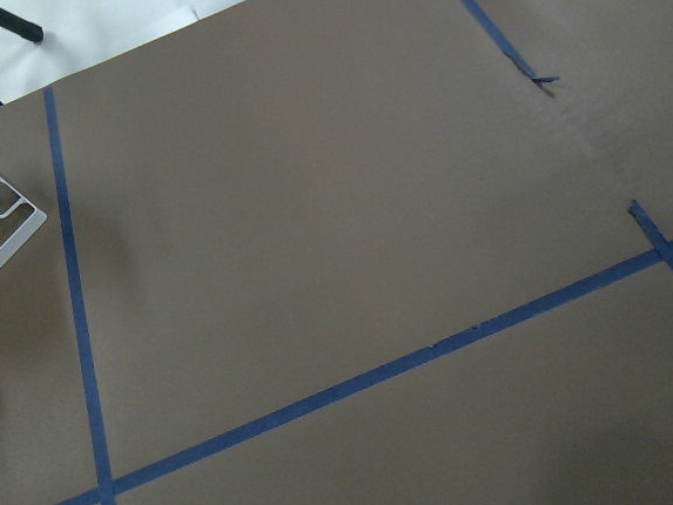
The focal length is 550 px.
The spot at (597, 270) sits 36 cm from the camera.
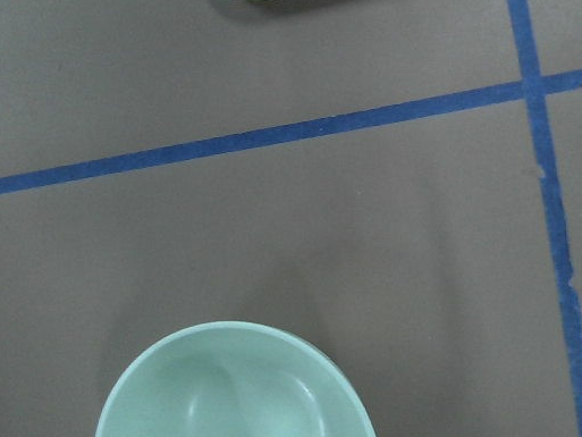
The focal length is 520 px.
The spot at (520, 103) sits 27 cm from the camera.
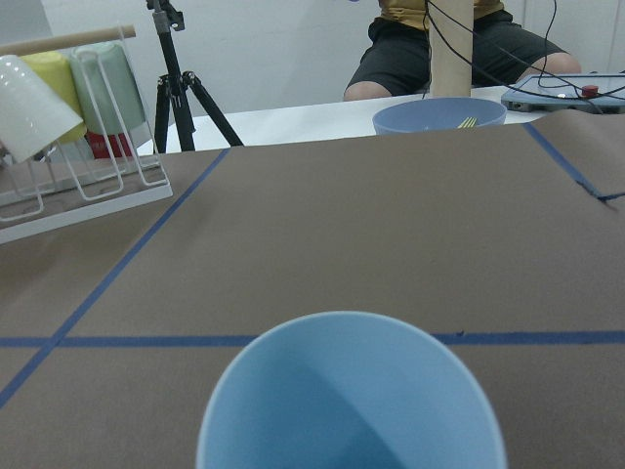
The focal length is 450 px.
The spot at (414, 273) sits 32 cm from the camera.
